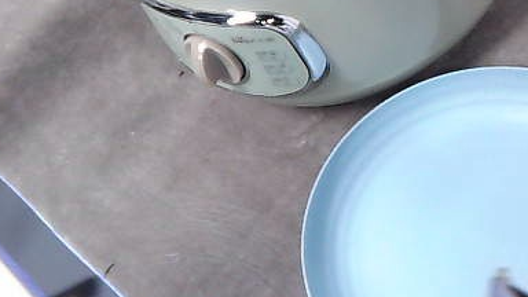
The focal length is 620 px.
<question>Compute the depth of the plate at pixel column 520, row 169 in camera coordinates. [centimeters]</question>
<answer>35.5 centimeters</answer>
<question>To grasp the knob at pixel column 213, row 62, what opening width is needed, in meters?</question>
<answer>0.037 meters</answer>
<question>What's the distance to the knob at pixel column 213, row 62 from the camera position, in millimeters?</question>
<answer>356 millimeters</answer>
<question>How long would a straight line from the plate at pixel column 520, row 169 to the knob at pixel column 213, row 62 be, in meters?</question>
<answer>0.186 meters</answer>
